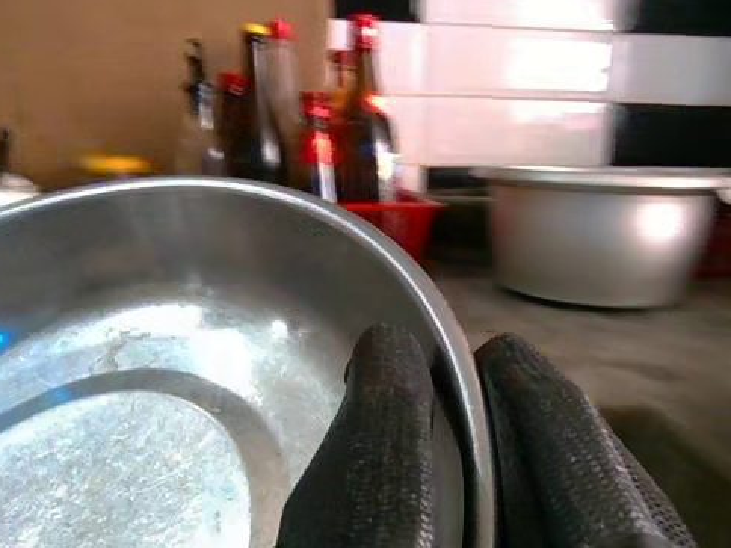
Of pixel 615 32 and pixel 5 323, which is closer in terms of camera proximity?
pixel 5 323

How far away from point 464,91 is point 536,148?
0.140 m

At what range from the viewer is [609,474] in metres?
0.061

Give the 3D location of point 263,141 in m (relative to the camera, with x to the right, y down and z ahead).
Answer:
(-0.112, -0.147, 0.692)

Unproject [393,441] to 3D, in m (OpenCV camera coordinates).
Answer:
(0.003, 0.018, 0.065)

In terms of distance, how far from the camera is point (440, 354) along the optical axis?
3.63 inches

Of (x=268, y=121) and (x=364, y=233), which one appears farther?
(x=268, y=121)

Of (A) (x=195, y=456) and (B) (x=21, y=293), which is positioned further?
(B) (x=21, y=293)

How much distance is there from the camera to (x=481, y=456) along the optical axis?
76 mm

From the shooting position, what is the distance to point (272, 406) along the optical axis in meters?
0.142

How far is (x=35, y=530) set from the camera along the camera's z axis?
0.417 ft

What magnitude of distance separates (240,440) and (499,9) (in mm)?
878

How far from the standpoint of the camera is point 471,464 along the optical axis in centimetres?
7.5

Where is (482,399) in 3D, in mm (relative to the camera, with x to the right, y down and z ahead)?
(16, 17, 83)

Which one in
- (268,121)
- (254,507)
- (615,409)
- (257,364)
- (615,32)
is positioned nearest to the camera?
(254,507)

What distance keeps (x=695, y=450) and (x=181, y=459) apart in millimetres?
278

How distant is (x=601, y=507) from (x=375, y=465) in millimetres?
23

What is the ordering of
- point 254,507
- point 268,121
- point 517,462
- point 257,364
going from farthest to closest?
point 268,121 > point 257,364 > point 254,507 > point 517,462

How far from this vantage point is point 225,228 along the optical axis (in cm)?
15.8

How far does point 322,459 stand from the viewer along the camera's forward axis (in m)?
0.066

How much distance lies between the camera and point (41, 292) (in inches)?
6.61

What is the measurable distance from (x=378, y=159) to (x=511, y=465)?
2.064ft
